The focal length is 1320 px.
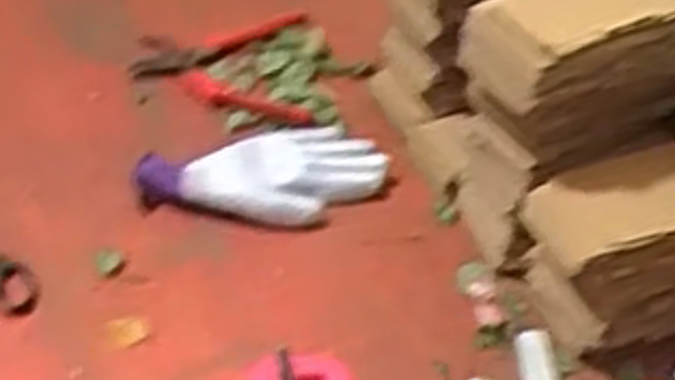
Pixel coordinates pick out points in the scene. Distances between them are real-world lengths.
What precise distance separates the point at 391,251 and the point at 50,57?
0.385m

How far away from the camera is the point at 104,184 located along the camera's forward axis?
3.525 feet

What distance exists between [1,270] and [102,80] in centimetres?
25.0

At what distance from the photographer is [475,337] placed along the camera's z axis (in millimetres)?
992

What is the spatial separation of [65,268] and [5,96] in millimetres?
218

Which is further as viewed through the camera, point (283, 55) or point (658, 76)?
point (283, 55)

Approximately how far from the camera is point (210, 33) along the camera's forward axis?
136.7 cm

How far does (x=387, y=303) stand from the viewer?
1013mm

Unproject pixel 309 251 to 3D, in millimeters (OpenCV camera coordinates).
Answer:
(-22, 49, 1052)

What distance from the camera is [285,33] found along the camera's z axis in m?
1.221

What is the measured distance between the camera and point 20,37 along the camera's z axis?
48.18 inches

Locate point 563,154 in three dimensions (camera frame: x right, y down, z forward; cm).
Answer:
(17.1, -2.7, 99.7)

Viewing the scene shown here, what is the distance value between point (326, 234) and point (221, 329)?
0.130m

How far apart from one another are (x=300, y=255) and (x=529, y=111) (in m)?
0.231

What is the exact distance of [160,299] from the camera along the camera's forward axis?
1.000m

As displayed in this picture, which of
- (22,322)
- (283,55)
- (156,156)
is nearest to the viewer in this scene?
(22,322)

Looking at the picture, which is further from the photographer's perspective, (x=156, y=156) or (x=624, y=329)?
(x=156, y=156)

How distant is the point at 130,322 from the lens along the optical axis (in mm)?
964

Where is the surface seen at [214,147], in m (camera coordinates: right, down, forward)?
(-0.102, -0.035, 1.098)

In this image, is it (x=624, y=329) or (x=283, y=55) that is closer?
(x=624, y=329)

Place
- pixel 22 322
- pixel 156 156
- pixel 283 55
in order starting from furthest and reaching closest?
pixel 283 55 → pixel 156 156 → pixel 22 322

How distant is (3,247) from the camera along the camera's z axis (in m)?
1.012

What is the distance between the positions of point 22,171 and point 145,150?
102mm
